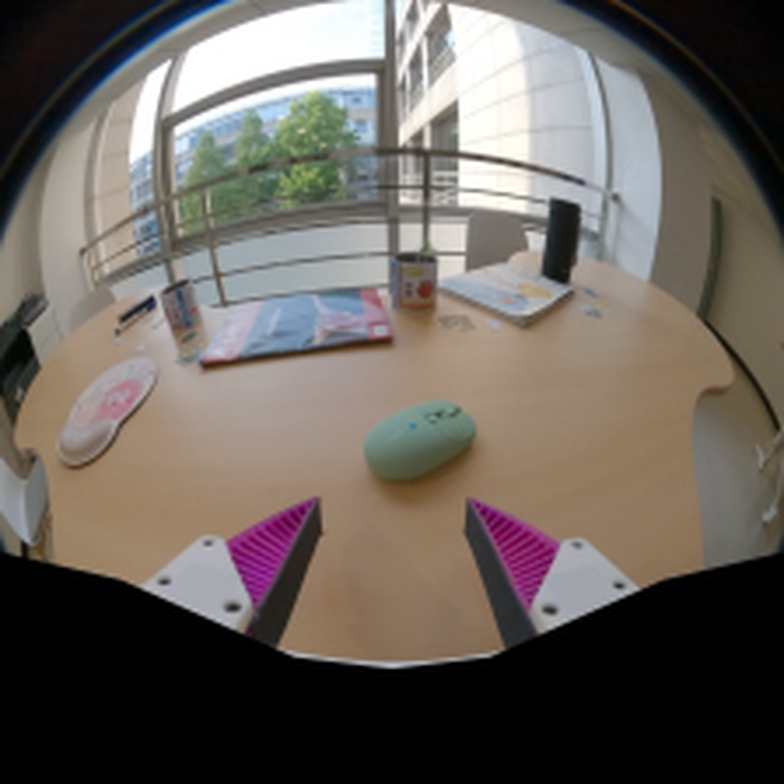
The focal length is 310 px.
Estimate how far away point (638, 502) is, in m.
0.20
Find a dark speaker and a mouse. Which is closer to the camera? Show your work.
Dark speaker: pixel (561, 239), depth ≈ 57.0 cm
Mouse: pixel (414, 442), depth ≈ 23.2 cm
Comparison: 23.2 < 57.0
Answer: mouse
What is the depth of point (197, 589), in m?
0.06
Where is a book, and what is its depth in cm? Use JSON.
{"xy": [323, 320], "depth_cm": 44.8}
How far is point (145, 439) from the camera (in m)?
0.27
